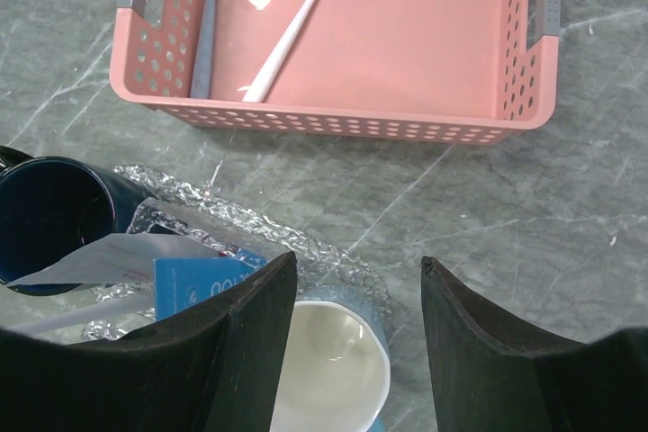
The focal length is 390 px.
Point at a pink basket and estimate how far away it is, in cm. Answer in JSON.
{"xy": [408, 69], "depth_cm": 34.0}
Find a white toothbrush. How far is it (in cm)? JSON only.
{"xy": [267, 72], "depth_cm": 33.4}
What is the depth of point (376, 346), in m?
0.23
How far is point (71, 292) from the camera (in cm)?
33.1
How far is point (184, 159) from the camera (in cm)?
33.9
